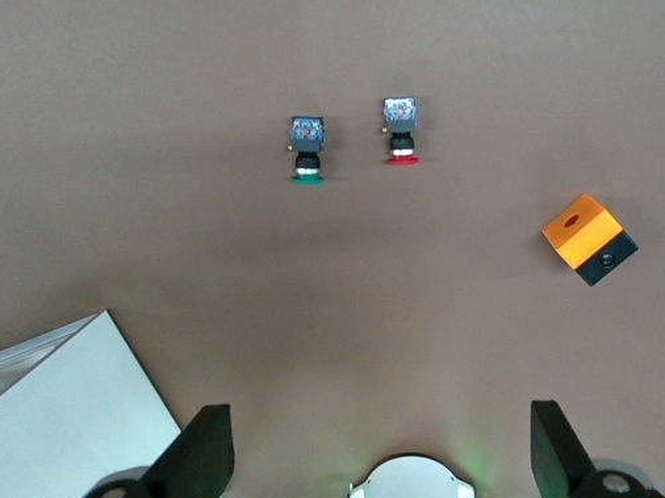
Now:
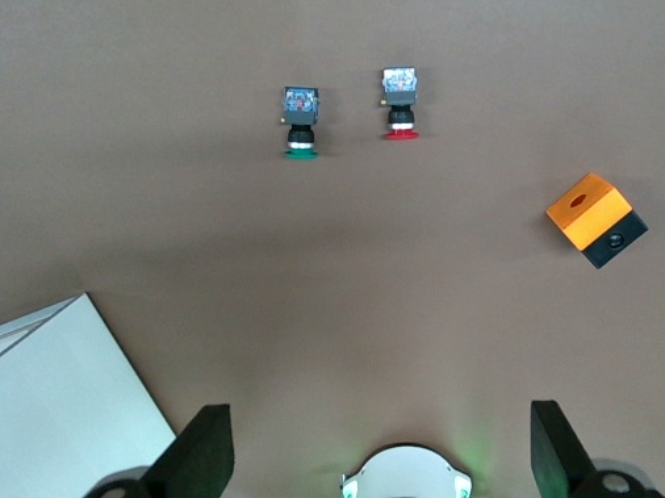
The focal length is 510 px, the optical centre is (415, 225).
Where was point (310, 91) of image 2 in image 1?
[316, 120]
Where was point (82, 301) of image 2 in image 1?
[103, 318]
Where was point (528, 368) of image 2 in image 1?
[528, 381]
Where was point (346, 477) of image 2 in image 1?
[353, 486]
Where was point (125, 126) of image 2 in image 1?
[143, 154]
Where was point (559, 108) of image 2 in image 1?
[552, 133]
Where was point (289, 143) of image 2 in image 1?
[296, 169]
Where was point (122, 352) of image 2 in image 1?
[140, 366]
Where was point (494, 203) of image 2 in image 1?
[492, 223]
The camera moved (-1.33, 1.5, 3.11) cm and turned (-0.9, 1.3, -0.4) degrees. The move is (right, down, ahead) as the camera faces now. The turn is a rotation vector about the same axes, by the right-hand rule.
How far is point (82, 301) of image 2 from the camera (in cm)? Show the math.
Match in image 1: (103, 318)
Lens distortion: small
Corrected for the turn = (103, 318) rotated by (0.9, -1.3, 0.4) degrees = (87, 309)
Parallax in y = 309 - 301 = 8 px, too small to triangulate
Depth ≈ 63.4 cm
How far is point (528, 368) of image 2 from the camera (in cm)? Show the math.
Match in image 1: (528, 381)
Lens distortion: small
Corrected for the turn = (528, 381) rotated by (0.9, -1.3, 0.4) degrees = (514, 372)
Parallax in x = 514 - 528 = -14 px
Pixels from centre = 514 - 415 = 99 px
Depth = (focal length * move right - pixels from centre * move ahead) / parallax = (510 * (-1.33) - 99 * 3.11) / (-14) = (-678.3 - 307.89) / (-14) = -986.19 / (-14) = 70.4 cm
